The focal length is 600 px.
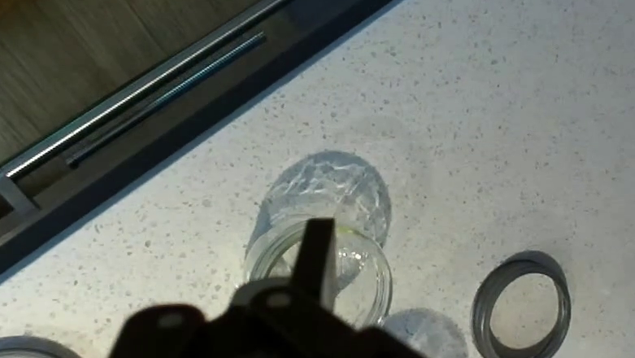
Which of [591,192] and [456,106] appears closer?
[456,106]

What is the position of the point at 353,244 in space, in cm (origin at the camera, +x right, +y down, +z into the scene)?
(2.4, 4.3, 39.2)

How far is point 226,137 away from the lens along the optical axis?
0.372 m

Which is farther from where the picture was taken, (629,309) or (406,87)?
(629,309)

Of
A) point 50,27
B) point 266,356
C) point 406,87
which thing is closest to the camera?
point 266,356

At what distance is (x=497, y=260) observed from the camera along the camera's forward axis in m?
0.451

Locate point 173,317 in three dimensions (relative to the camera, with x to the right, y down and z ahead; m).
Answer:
(-0.025, 0.025, 0.109)

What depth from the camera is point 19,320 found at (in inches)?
13.53

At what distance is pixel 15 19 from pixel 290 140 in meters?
0.921

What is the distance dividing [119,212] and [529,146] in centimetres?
29.7

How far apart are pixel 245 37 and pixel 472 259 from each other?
0.782ft

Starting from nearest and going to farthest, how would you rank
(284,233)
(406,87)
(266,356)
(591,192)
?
(266,356), (284,233), (406,87), (591,192)

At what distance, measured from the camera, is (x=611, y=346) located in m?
0.503

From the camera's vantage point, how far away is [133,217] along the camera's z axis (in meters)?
0.359

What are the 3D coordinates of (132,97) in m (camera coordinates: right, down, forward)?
(-0.125, -0.056, 0.422)

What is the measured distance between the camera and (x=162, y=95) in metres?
0.430

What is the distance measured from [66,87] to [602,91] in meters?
0.975

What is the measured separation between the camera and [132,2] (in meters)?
1.169

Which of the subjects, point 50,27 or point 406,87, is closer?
point 406,87

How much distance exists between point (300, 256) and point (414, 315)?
1.033 ft

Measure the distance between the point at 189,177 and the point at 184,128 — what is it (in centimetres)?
4.4

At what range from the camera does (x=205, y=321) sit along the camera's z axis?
11.2cm

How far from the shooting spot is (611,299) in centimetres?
49.9
